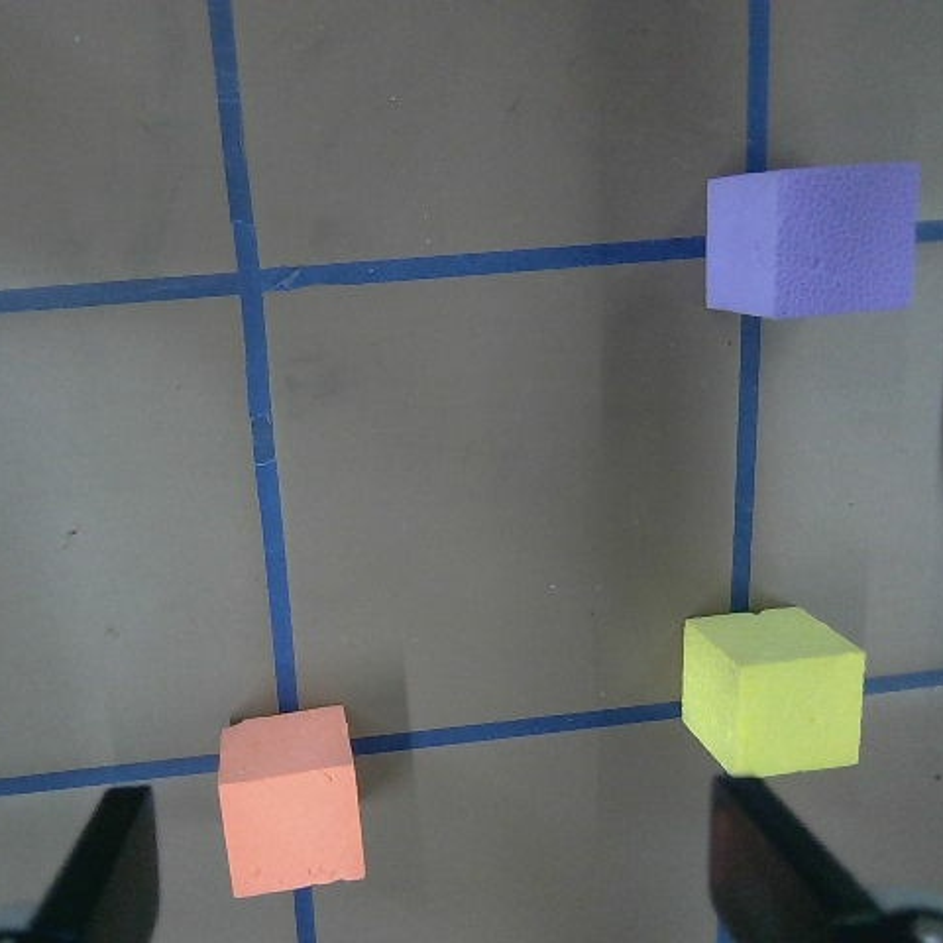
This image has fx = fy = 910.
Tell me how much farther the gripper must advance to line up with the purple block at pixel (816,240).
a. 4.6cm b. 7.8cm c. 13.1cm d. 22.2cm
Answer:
d.
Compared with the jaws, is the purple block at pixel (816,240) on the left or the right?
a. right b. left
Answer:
a.
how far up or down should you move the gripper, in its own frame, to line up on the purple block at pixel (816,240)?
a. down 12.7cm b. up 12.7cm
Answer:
b.
